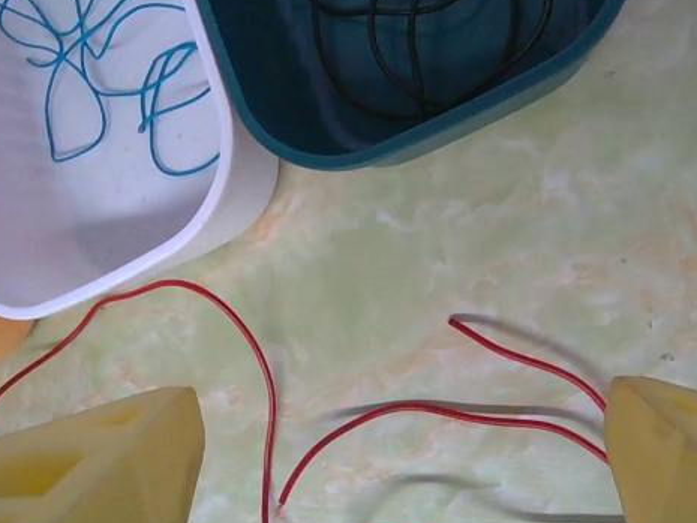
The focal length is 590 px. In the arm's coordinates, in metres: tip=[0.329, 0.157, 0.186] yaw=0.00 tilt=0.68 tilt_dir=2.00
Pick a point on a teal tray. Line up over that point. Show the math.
Teal tray: pixel (403, 144)
Where the gripper would land: (529, 331)
Offset right in the image ≈ -0.034 m
Offset up in the image ≈ 0.071 m
Image right, in the arm's axes = (cos(yaw), sin(yaw)) = (cos(0.00), sin(0.00)) = (1.000, 0.000)
Image up, in the arm's axes = (-sin(yaw), cos(yaw)) = (0.000, 1.000)
Move = offset right × image right + offset up × image up = -0.034 × (1.000, 0.000) + 0.071 × (0.000, 1.000) = (-0.034, 0.071) m
Goal = tip + move = (0.329, 0.157) + (-0.034, 0.071) = (0.295, 0.228) m
Length of the move = √((-0.034)² + 0.071²) = 0.079 m
Lined up already (within 0.02 m)? 0.079 ≥ 0.02, so no
